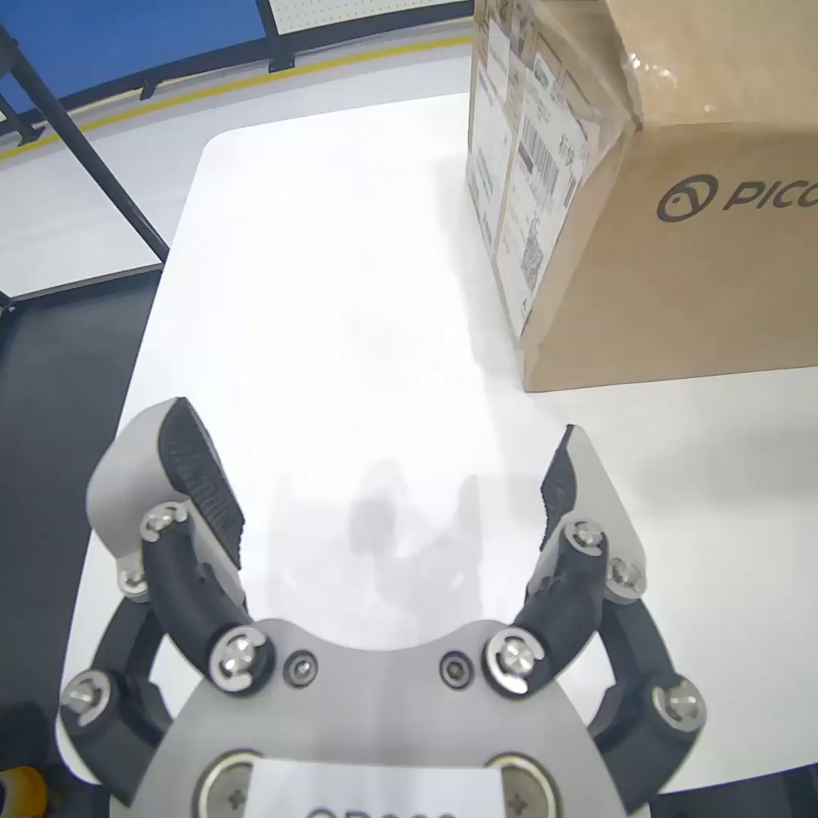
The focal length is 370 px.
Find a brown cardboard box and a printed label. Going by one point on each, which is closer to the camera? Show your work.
Brown cardboard box: at (685, 234), depth ≈ 12.8 cm
Printed label: at (551, 157), depth ≈ 15.6 cm
Depths: 12.8 < 15.6
Closer to the camera: brown cardboard box
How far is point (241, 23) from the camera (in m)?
1.604
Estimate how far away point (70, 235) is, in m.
1.338
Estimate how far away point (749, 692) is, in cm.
16.0
